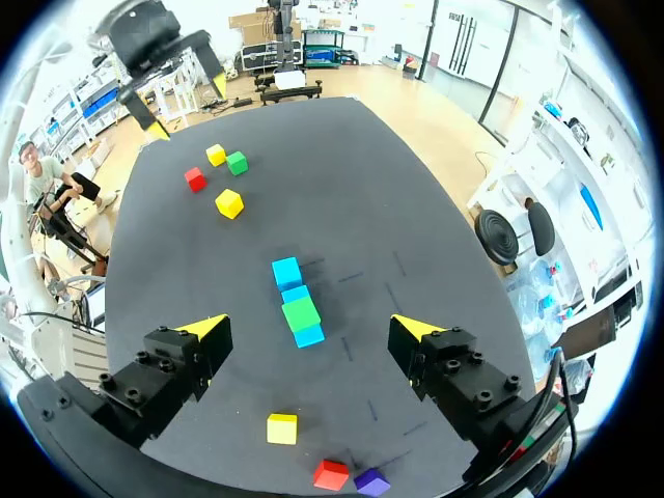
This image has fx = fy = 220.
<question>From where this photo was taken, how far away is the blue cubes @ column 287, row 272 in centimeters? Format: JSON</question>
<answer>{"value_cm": 25.8}</answer>
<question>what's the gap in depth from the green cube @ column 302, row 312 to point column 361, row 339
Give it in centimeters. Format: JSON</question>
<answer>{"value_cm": 4.1}</answer>
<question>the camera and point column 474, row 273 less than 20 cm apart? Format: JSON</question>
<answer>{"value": false}</answer>
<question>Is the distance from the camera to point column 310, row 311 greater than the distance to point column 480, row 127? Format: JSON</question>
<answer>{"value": false}</answer>
